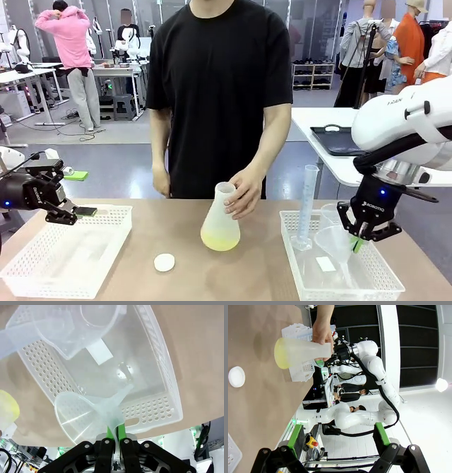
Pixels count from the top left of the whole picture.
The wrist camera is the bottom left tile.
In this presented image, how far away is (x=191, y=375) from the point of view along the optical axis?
0.22m

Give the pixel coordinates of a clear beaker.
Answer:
(87, 326)

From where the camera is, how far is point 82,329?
0.21 meters

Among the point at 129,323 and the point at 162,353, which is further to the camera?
the point at 129,323

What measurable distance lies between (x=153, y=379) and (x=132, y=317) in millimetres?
125

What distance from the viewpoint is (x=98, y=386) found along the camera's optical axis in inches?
10.85

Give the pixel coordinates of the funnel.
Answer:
[87, 411]

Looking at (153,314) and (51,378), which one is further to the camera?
(51,378)

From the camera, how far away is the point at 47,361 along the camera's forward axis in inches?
8.87

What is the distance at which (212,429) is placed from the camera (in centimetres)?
125.4

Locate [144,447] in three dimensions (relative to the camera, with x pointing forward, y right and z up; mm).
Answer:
(93, 26, -46)

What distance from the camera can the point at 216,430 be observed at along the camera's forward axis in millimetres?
1260

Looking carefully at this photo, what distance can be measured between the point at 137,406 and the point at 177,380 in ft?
0.32

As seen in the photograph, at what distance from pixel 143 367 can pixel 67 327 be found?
0.16 metres

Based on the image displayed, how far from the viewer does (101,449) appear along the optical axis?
0.299 feet

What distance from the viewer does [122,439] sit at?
104 millimetres

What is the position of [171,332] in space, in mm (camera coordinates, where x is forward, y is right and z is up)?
(186, 102, 100)

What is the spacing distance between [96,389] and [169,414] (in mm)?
160

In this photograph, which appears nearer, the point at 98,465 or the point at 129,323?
the point at 98,465
